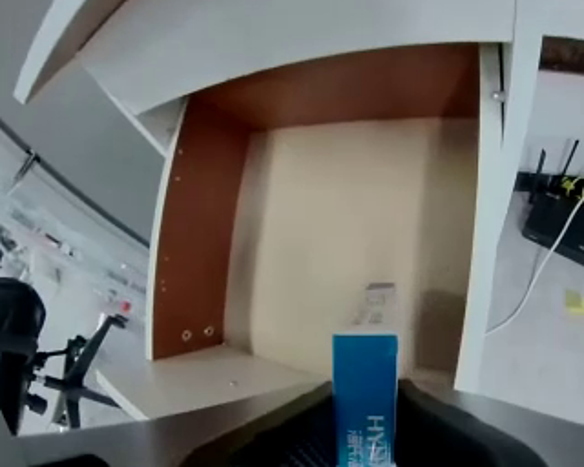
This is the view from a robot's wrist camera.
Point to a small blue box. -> <365, 404>
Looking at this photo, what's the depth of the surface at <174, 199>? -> 302mm
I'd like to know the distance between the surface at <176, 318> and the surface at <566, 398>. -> 848mm
